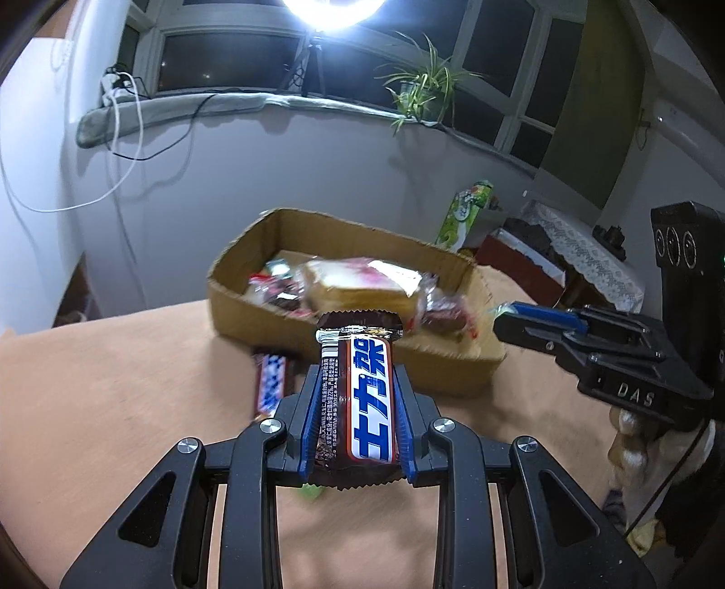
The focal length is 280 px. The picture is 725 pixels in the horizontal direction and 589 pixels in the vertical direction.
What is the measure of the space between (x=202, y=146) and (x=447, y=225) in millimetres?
797

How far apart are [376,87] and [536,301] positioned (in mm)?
784

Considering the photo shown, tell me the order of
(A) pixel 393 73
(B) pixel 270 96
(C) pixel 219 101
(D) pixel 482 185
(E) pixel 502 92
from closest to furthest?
1. (C) pixel 219 101
2. (B) pixel 270 96
3. (A) pixel 393 73
4. (D) pixel 482 185
5. (E) pixel 502 92

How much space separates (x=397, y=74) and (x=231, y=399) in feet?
2.62

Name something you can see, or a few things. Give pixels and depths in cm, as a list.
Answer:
- cardboard box (294, 325): 19.3 cm

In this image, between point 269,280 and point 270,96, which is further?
point 270,96

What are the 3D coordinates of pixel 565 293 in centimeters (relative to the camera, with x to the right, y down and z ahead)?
(113.6, -3.9, 121.8)

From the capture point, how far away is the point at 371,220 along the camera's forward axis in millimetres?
787

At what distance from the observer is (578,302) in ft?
3.85

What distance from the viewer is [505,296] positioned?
404 millimetres

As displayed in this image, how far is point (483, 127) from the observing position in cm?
157.2

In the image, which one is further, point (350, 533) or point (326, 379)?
point (350, 533)

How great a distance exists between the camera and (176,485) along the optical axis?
0.05 meters

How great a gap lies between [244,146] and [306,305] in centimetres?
45.9

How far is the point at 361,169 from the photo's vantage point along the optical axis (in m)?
0.66

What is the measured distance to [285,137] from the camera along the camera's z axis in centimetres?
51.8

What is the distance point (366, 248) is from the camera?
337mm

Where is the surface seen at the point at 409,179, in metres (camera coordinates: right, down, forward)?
(0.150, -0.351, 0.744)
